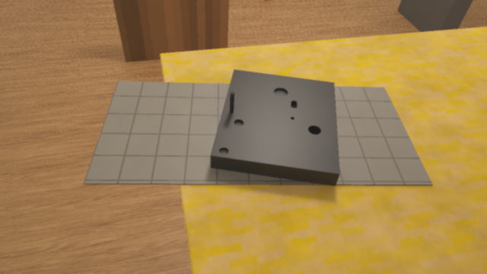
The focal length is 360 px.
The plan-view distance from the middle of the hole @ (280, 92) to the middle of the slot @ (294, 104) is 3.6 centimeters.
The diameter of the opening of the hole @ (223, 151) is 1.4 centimeters.
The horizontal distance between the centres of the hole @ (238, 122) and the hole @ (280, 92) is 10.6 centimeters.
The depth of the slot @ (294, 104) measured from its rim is 0.9 centimeters.
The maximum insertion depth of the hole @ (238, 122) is 0.5 centimeters.
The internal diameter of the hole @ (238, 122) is 1.5 centimeters.
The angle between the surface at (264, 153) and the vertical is 90 deg.
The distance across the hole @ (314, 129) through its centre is 2.0 centimeters.
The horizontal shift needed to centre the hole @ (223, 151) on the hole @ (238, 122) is 6.3 centimeters.
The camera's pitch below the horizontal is 46 deg.
